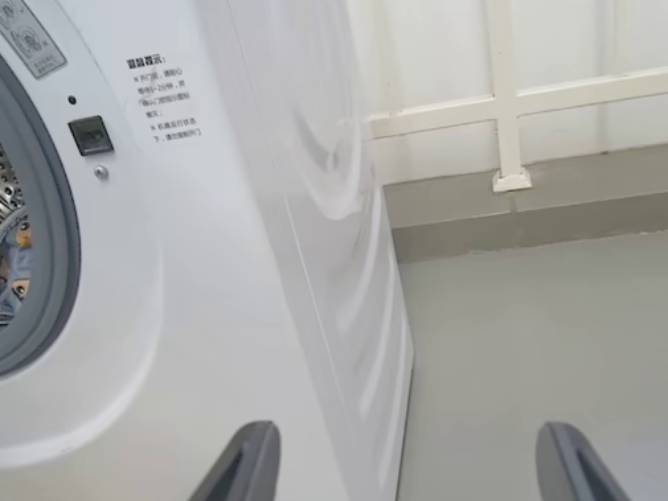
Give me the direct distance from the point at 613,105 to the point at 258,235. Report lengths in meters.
about 1.019 m
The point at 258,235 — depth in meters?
about 0.400 m
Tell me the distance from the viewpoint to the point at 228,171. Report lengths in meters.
about 0.385 m
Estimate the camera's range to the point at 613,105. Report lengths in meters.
about 1.203 m
